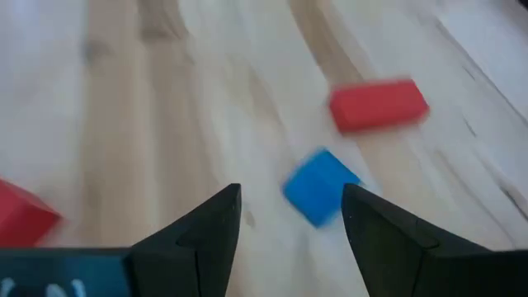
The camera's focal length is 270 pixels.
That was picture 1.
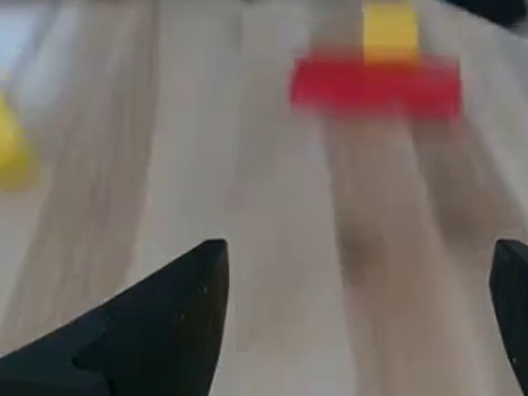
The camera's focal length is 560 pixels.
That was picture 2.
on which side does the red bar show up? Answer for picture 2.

right

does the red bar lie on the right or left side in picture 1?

right

